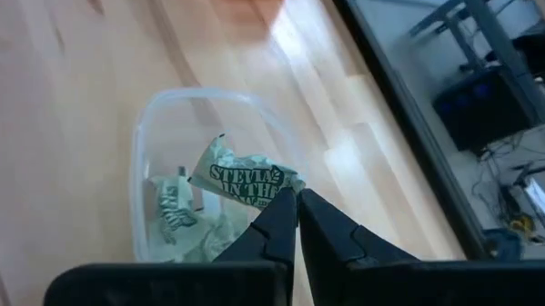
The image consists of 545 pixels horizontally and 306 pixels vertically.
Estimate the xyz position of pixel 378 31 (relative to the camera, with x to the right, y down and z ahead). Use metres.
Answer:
(0.831, -0.951, 2.293)

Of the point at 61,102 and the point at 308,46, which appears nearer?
the point at 61,102

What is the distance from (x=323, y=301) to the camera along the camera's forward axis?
7.8 centimetres

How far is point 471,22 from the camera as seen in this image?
8.482 feet

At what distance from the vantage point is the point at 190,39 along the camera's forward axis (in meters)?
0.23

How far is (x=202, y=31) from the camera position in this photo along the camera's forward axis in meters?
0.24

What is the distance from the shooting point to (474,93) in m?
2.10

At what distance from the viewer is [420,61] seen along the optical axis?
2.50 metres

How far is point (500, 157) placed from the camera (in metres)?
2.48

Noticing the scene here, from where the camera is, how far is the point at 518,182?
2416 millimetres

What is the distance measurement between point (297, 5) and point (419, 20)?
305.2 cm

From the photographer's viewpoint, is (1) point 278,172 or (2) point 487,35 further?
(2) point 487,35

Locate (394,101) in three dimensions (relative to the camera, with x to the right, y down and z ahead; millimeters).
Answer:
(143, -61, 346)

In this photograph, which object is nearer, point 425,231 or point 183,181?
point 183,181

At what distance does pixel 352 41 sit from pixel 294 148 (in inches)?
7.60

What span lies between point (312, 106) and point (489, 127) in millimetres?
2390

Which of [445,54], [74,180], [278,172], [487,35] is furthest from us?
[445,54]

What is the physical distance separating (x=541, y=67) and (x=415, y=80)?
4.321 feet

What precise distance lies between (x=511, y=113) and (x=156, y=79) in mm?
2487

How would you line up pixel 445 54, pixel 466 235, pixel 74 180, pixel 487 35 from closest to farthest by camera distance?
pixel 74 180 → pixel 466 235 → pixel 487 35 → pixel 445 54

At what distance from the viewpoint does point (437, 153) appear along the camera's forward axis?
335 millimetres

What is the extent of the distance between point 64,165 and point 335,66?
264 mm

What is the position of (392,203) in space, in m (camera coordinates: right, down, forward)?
(0.118, 0.050, 0.290)
